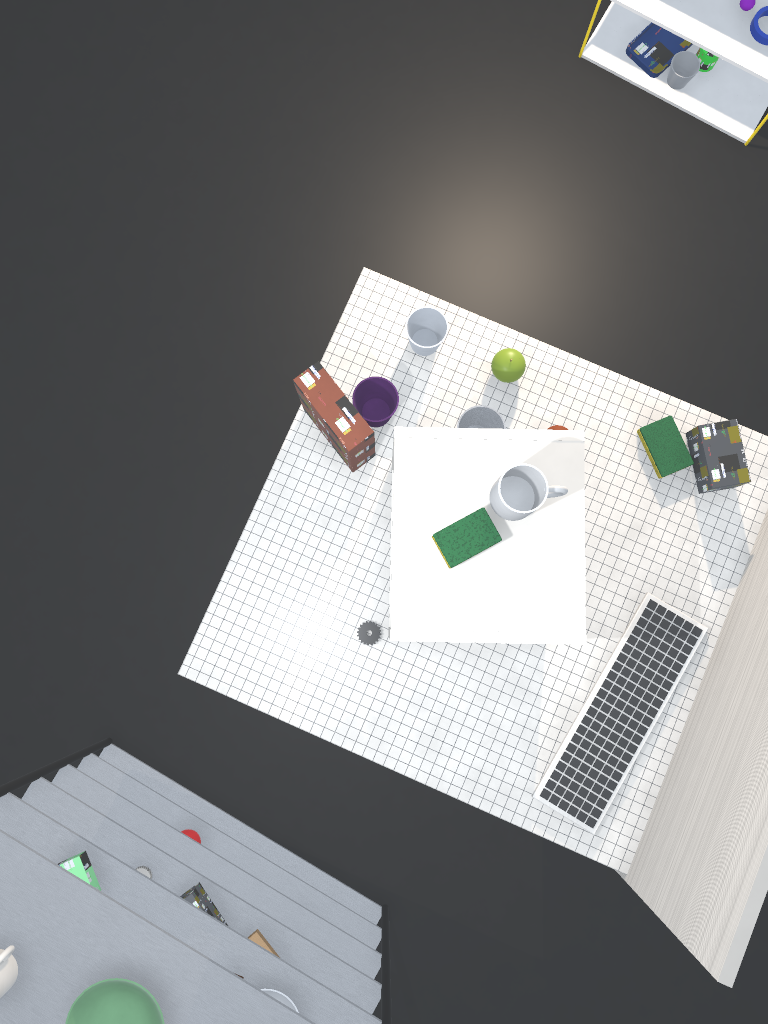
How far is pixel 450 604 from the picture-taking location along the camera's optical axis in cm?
130.1

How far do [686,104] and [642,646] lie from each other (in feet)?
6.012

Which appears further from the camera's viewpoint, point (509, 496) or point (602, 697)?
point (602, 697)

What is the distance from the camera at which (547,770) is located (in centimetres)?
156.7

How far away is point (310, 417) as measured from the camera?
64.59 inches

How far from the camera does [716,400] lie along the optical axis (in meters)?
2.489

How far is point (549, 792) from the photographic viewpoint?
5.110ft

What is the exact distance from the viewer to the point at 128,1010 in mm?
1498

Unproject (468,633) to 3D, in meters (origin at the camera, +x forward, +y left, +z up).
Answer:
(1.296, -0.128, -0.183)

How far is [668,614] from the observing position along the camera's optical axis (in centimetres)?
159.7

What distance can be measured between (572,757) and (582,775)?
0.117ft

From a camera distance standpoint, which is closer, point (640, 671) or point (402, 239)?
point (640, 671)

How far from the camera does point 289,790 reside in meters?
2.354

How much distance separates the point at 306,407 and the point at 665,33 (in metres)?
1.917

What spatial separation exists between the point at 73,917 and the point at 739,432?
1485mm

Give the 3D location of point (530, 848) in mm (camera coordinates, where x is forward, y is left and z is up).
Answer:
(2337, -399, -916)

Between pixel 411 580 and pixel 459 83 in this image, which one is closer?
pixel 411 580
